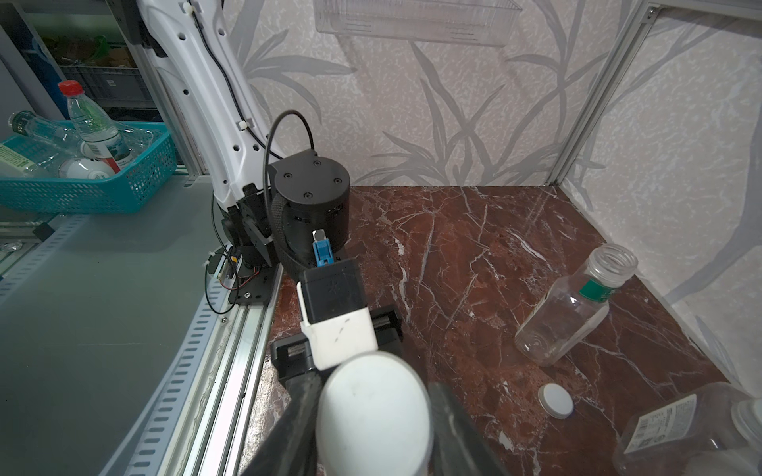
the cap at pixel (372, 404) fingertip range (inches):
0.4
